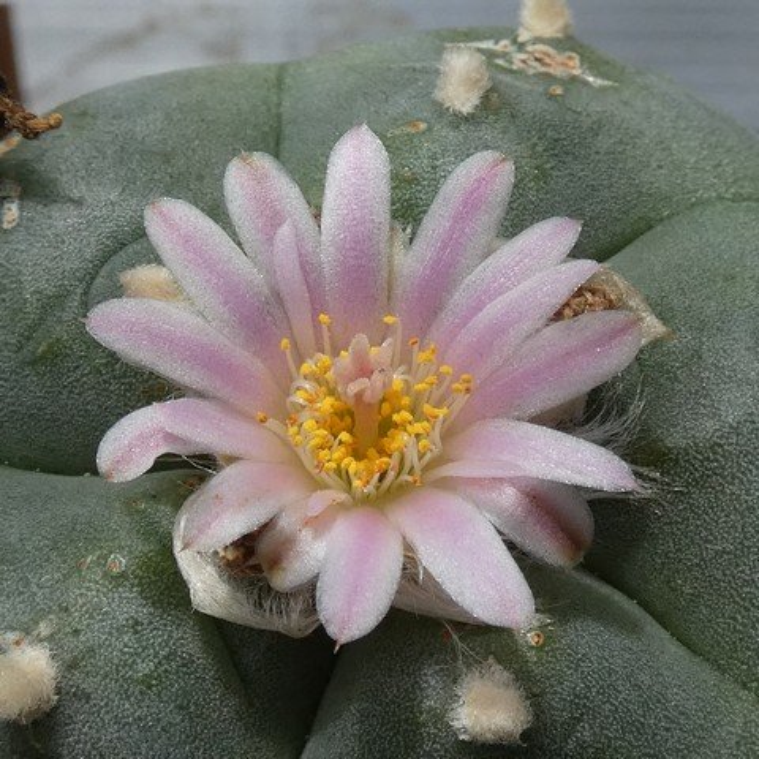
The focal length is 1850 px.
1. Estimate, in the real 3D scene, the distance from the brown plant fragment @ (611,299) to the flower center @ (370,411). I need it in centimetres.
1.1
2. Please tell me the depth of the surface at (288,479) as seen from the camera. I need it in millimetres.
74
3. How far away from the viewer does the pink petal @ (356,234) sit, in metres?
0.077
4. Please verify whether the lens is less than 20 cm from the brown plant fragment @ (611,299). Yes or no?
yes
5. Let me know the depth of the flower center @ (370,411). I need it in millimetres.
78
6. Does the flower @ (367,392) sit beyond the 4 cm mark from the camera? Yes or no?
yes
